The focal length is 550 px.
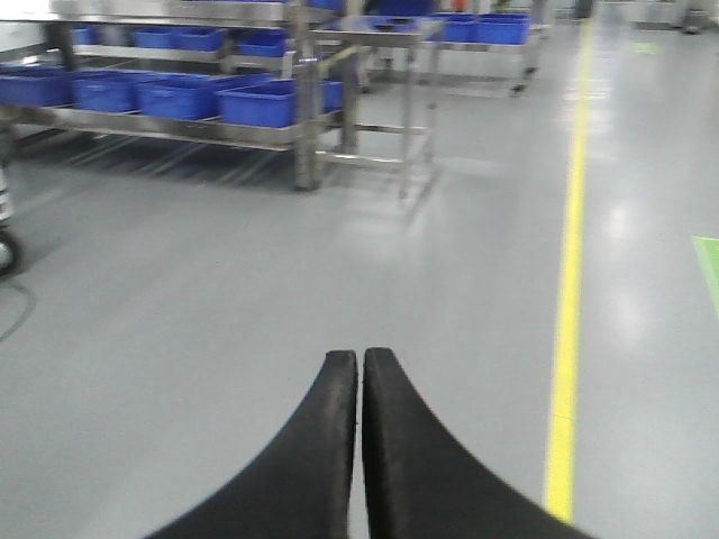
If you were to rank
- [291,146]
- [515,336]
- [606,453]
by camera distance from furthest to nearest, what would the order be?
1. [291,146]
2. [515,336]
3. [606,453]

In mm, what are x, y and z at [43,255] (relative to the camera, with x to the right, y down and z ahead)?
(-1309, 19, 2318)

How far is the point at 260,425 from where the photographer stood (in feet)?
4.84

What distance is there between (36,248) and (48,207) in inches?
18.44

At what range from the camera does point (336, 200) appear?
2.76m

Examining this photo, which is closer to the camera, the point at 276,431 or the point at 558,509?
the point at 558,509

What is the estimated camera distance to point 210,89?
2.84 m

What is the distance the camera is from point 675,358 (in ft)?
5.52

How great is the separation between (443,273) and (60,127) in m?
2.32

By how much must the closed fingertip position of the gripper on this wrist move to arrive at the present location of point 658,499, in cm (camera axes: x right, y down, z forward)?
(67.3, 53.1, 114.4)

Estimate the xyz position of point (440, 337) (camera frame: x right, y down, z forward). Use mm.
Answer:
(259, 278, 1781)

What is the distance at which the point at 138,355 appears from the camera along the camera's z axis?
1.74 m

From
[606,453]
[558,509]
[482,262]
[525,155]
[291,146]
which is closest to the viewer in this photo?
[558,509]

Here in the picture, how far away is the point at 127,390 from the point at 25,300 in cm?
72.0

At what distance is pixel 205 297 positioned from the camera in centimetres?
201.6

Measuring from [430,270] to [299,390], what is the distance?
0.79 metres

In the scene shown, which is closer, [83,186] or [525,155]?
[83,186]

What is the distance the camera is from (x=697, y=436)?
4.668 feet

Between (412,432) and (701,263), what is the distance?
2.48m

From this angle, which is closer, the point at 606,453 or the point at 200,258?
the point at 606,453

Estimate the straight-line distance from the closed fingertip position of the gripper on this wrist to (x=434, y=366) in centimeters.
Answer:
159.0

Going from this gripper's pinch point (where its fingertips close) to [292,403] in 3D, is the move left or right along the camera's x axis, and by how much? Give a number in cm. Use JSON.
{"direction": "left", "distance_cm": 18.7}

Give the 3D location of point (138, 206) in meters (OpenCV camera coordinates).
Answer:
(-1.089, -0.221, 2.751)

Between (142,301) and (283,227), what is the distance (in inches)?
28.69

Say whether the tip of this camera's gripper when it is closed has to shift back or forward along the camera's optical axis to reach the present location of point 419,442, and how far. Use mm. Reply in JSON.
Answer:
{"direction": "back", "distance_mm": 40}

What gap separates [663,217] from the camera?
8.360 ft

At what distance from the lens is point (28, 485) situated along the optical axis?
1318 millimetres
